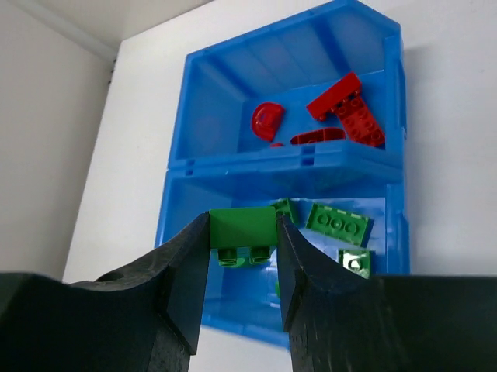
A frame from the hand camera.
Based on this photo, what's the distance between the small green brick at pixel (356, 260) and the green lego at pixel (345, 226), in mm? Roughly 35 mm.
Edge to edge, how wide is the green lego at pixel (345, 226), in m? Roughly 0.029 m.
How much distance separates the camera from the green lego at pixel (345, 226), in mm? Roughly 320 mm.
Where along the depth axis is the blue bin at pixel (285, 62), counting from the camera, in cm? Roughly 35.9 cm.
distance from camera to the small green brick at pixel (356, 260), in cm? Roughly 30.4 cm.
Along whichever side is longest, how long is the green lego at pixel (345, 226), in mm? Roughly 65 mm.
